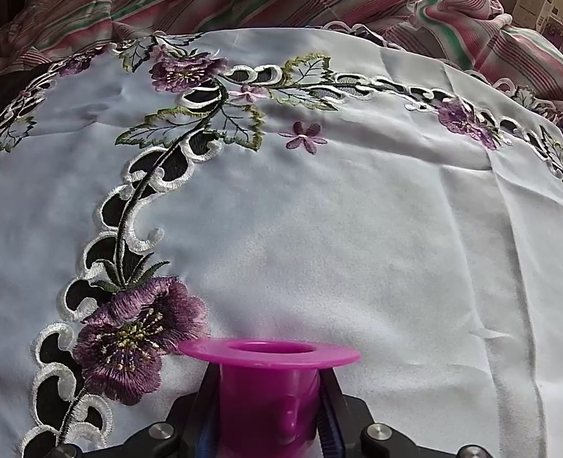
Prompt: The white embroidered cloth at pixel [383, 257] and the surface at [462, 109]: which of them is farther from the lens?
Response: surface at [462, 109]

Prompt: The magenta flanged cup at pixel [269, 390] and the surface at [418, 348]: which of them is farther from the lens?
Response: surface at [418, 348]

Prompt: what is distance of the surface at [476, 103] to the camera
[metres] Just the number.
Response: 0.260

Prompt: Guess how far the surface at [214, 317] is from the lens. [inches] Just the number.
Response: 5.1

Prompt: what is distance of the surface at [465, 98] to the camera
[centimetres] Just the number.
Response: 26.0

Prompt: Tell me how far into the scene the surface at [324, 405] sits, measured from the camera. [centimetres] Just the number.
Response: 8.8

